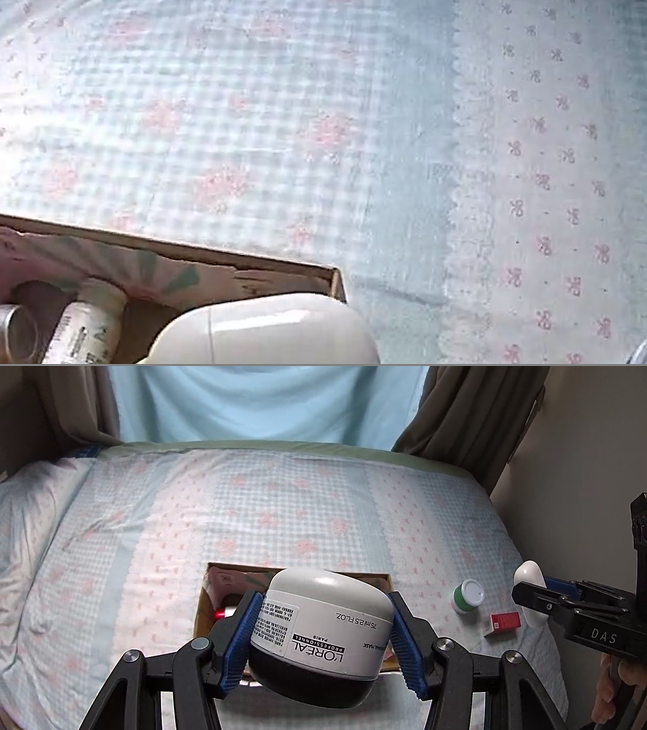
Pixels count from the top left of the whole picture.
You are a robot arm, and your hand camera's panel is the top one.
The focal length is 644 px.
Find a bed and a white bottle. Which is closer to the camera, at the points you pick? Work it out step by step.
Bed: pixel (266, 96), depth ~ 60.8 cm
White bottle: pixel (80, 344), depth ~ 46.2 cm
Comparison: 46.2 < 60.8
Closer: white bottle
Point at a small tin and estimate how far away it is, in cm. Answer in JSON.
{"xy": [11, 331], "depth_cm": 47.9}
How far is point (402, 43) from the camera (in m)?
0.609
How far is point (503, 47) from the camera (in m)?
0.581
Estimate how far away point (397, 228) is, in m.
0.505
